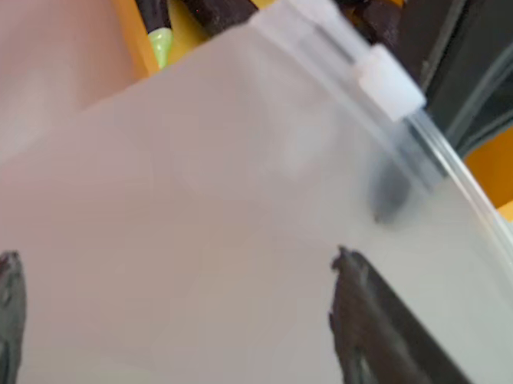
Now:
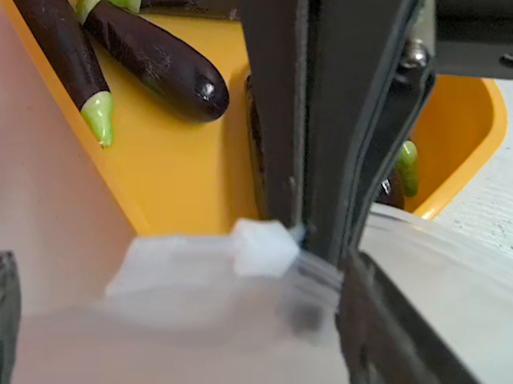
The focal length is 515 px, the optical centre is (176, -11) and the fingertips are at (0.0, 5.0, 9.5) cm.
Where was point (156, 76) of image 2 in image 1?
[220, 28]
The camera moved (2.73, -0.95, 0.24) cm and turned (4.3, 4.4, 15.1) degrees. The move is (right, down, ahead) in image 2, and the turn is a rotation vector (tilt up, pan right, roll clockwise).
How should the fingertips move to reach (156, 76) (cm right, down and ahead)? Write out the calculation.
In image 1: (220, 28)
Lens distortion: small
With the camera's turn undone = (220, 28) rotated by (-4.3, -4.4, -15.1) degrees = (195, 59)
Shift in x = 195 - 156 = 39 px
Pixels from centre = 195 - 176 = 19 px
Depth = (focal length * move right - pixels from centre * move ahead) / shift = (515 * 2.73 - 19 * 0.24) / 39 = (1405.95 - 4.56) / 39 = 1401.39 / 39 = 35.9 cm
Right of the camera ~ -1.4 cm
Down from the camera ~ 5.8 cm
From the fingertips = (right, down, depth) - fingertips = (-1.4, 5.8, 35.9) - (0.0, 5.0, 9.5) = (-1.4, 0.8, 26.4) cm
If I closed now, would that point be between the fingertips? no
